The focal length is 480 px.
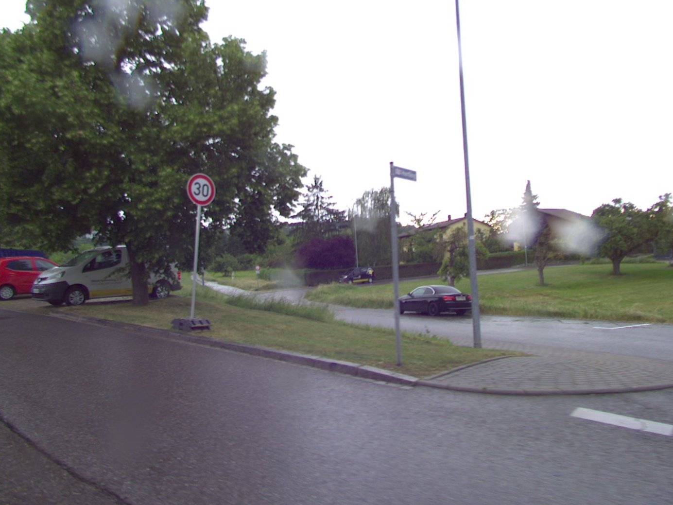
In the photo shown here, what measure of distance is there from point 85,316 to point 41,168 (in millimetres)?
3618

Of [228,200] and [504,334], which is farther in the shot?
[504,334]

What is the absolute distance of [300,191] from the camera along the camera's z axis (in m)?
14.8

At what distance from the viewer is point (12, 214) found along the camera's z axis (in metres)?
11.9

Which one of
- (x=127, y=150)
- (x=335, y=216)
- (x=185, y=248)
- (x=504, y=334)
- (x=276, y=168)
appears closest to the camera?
(x=127, y=150)

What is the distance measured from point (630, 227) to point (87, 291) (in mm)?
43122

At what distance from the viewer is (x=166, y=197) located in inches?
401

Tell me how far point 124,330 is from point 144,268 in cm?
429

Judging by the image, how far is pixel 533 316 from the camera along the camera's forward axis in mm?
19543

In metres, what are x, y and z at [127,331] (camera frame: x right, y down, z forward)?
(-4.24, 1.55, 9.86)

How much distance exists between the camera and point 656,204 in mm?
43495

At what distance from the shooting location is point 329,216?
64395mm

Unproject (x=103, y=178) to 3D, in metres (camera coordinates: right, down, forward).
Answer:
(-4.93, -1.52, 10.26)

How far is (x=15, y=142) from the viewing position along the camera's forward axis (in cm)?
955

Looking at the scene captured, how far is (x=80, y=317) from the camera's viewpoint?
11.8 meters

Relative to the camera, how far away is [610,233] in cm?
4273

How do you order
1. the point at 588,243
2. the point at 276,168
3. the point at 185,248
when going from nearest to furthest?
the point at 185,248 → the point at 276,168 → the point at 588,243

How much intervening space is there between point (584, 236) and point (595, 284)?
5506 mm

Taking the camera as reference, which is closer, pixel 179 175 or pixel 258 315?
pixel 179 175

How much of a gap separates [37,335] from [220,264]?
5315mm

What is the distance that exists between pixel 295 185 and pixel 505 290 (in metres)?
30.4

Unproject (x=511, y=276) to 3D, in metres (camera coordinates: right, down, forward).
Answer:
(18.23, 2.44, 50.32)
